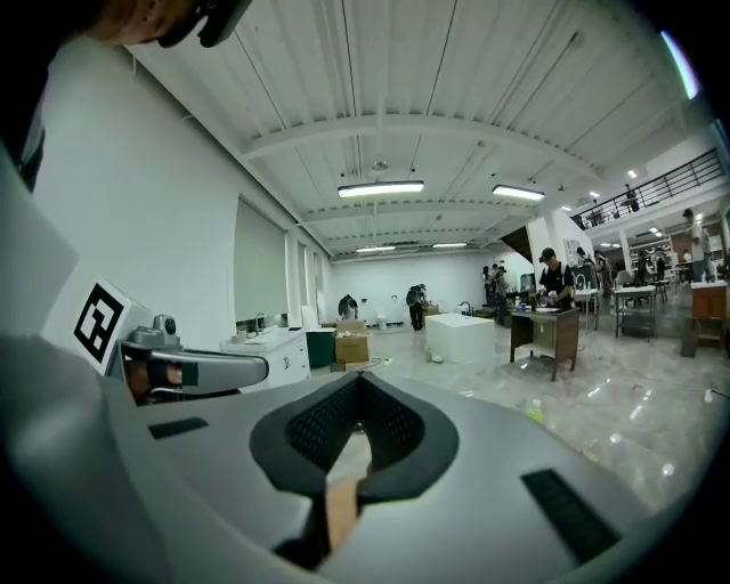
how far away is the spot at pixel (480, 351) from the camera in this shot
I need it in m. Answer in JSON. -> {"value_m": 2.208}
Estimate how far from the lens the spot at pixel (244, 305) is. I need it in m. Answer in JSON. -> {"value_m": 1.830}
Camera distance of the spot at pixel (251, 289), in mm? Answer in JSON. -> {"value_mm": 2003}
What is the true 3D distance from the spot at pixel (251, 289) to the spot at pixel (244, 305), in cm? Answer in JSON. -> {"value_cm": 26.1}
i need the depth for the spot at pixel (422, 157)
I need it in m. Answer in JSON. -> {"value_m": 1.865}
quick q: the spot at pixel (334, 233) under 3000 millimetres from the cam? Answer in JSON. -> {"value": false}
